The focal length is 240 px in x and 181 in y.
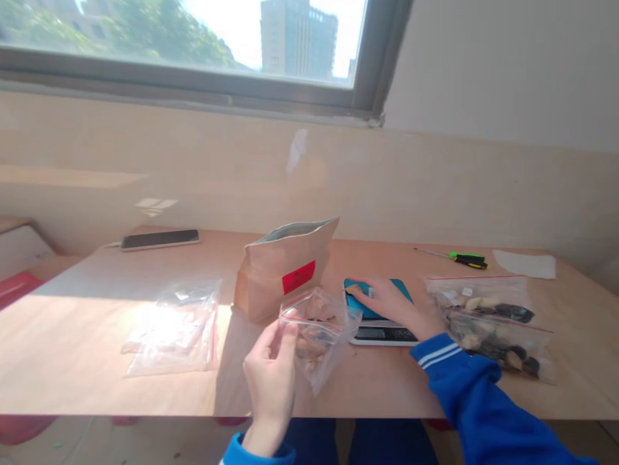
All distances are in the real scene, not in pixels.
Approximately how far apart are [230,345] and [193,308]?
117mm

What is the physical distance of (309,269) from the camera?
1.294ft

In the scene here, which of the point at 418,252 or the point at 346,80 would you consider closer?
the point at 346,80

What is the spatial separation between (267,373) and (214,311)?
22.4 cm

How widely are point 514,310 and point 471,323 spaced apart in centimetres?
7.8

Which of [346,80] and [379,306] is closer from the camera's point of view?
[379,306]

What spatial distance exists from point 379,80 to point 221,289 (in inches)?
23.83

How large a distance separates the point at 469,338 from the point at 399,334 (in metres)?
0.11

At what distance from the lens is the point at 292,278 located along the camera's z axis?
379 millimetres

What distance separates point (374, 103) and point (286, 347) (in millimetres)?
581

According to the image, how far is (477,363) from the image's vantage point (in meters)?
0.24

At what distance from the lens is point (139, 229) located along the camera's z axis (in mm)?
735

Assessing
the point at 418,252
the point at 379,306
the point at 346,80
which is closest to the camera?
the point at 379,306

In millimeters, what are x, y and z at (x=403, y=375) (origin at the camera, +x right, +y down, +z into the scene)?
(138, 281, 327)

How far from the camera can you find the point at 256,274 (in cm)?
34.1

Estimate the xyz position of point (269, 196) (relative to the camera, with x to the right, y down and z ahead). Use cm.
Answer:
(-11.9, -14.3, 77.0)

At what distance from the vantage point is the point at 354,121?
1.731 feet

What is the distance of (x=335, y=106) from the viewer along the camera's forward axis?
20.14 inches

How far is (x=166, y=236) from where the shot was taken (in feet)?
2.15

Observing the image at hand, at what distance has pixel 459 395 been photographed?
0.23m

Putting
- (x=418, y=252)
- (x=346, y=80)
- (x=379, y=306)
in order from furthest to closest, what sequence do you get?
(x=418, y=252)
(x=346, y=80)
(x=379, y=306)

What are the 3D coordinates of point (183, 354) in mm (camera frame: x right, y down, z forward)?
(-180, 235, 354)

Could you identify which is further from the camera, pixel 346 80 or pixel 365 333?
pixel 346 80
